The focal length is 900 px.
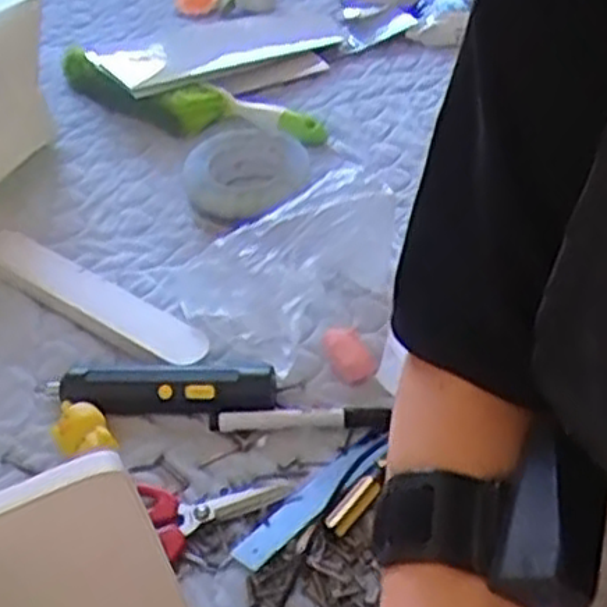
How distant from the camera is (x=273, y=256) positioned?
0.709 m

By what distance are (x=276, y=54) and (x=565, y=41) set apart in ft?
2.705

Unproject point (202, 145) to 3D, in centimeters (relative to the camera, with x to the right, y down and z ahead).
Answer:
(-10.0, -15.7, 89.1)

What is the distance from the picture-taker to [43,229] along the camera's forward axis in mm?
836

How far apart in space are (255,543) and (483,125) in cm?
37.8

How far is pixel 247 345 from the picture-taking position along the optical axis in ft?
2.314

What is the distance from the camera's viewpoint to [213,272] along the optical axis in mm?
766

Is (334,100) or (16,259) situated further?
(334,100)

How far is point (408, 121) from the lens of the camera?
3.152 feet

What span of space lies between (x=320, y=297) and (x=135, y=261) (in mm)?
187

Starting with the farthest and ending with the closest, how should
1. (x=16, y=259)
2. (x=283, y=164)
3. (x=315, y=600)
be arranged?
1. (x=283, y=164)
2. (x=16, y=259)
3. (x=315, y=600)

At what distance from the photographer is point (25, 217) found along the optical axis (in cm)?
83.9

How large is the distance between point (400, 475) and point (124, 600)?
0.161 metres

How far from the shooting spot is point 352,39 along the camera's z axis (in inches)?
43.02

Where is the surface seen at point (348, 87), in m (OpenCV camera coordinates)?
(0.051, -0.246, 1.015)

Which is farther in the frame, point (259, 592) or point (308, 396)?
point (308, 396)

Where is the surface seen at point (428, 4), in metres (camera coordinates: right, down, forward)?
(0.155, -0.372, 1.110)

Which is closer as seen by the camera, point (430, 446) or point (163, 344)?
point (430, 446)

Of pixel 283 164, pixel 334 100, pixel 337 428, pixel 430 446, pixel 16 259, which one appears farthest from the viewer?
pixel 334 100

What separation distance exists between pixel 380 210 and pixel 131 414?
262 mm

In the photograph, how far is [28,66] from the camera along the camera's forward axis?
88.8 centimetres

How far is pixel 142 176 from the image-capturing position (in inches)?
35.89

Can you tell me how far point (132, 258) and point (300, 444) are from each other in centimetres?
26.8
